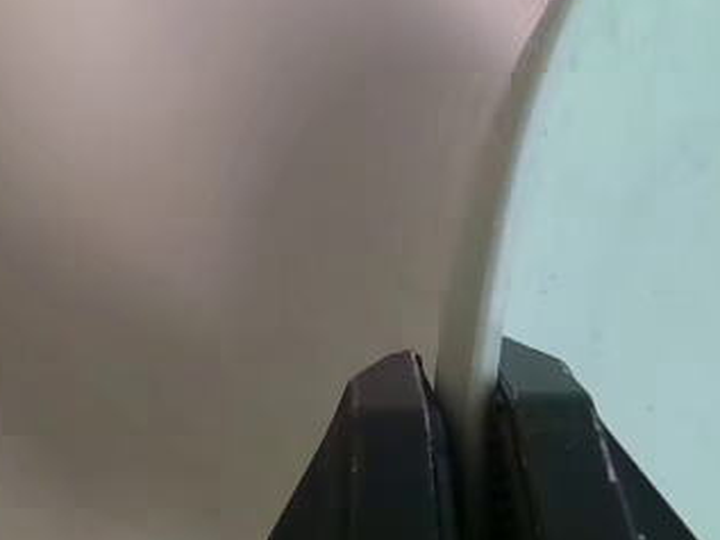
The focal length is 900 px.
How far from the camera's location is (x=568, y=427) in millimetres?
73

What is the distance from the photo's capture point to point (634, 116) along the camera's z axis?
0.429ft

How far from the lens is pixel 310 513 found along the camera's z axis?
0.068 m

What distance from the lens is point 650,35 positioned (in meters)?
0.132

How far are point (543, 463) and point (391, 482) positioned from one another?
12 mm

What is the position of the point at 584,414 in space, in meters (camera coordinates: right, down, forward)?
(0.019, 0.012, 0.074)

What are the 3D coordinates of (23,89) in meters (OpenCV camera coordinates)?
(-0.056, -0.030, 0.150)

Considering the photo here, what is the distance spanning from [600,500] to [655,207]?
2.98 inches

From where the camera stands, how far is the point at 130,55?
161 millimetres

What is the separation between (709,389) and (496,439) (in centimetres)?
7.2

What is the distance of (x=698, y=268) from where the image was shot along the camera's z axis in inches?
5.42

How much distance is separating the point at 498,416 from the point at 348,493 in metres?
0.015

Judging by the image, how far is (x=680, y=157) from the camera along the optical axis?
0.451ft

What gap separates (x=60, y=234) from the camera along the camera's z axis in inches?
5.71

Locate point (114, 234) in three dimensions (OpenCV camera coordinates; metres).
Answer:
(-0.041, -0.006, 0.151)

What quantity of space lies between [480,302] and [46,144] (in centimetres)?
9.6

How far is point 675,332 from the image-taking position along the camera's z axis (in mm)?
132
